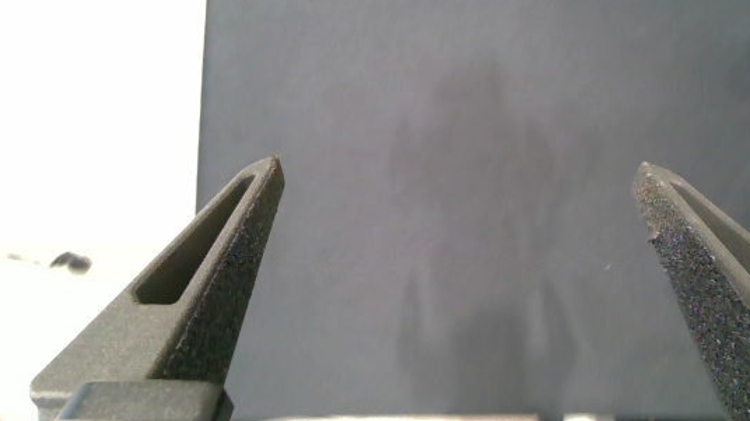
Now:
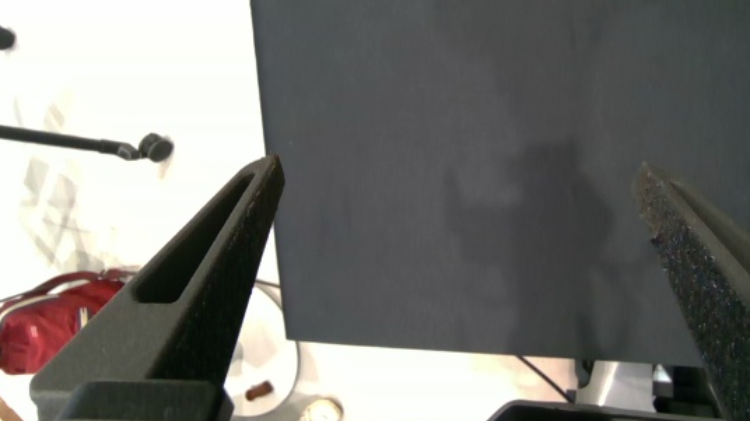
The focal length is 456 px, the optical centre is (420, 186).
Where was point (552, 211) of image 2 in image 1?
[485, 250]
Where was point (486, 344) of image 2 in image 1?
[420, 407]
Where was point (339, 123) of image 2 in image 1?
hidden
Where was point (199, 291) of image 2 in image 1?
on the gripper
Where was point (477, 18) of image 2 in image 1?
[411, 73]
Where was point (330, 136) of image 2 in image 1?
hidden
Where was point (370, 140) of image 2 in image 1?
[304, 184]
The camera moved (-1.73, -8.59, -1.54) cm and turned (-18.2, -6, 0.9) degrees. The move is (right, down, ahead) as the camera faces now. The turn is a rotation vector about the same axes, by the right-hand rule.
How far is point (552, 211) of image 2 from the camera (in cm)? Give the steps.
Match in image 1: (485, 250)
Lens distortion: small
Corrected for the turn = (485, 250) rotated by (18.2, 6, -0.9) degrees = (536, 102)
Shift in y = 102 - 211 = -109 px
Pixels from centre = 102 - 186 = -84 px
Depth = (focal length · move down - pixels from centre · move ahead) / shift = (456 · (-8.59) - (-84) · (-1.54)) / (-109) = (-3917.04 - 129.36) / (-109) = -4046.4 / (-109) = 37.1 cm
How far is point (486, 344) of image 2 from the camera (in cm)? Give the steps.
Match in image 1: (420, 407)
Lens distortion: small
Corrected for the turn = (420, 407) rotated by (18.2, 6, -0.9) degrees = (468, 248)
Shift in y = 248 - 344 = -96 px
Pixels from centre = 248 - 186 = 62 px
Depth = (focal length · move down - pixels from centre · move ahead) / shift = (456 · (-8.59) - 62 · (-1.54)) / (-96) = (-3917.04 - (-95.48)) / (-96) = -3821.56 / (-96) = 39.8 cm
